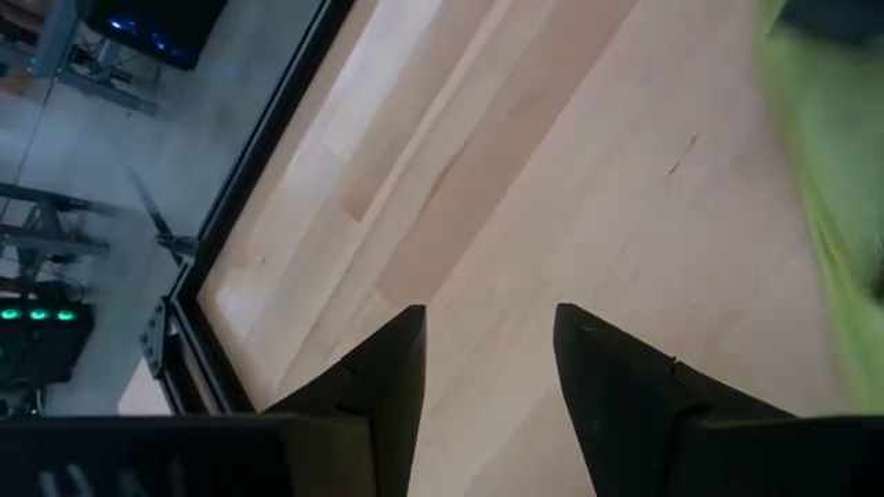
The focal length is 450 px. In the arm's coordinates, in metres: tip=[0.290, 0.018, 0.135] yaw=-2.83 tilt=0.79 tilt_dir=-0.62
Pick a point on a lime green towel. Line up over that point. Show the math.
Lime green towel: pixel (823, 76)
Where the gripper would land: (613, 350)
Gap right in the picture ~ 0.105 m
Gap up in the picture ~ 0.116 m
Picture right, in the arm's axes = (cos(yaw), sin(yaw)) = (cos(-2.83), sin(-2.83)) = (-0.952, -0.307)
Picture up, in the arm's axes = (-sin(yaw), cos(yaw)) = (0.307, -0.952)
Move = gap right * picture right + gap up * picture up = 0.105 * (-0.952, -0.307) + 0.116 * (0.307, -0.952) = (-0.064, -0.143) m
New position = tip + move = (0.290, 0.018) + (-0.064, -0.143) = (0.226, -0.125) m
Distance to move = sqrt((-0.064)**2 + (-0.143)**2) = 0.157 m
Lined up before the move (within 0.02 m)? 0.157 >= 0.02, so no
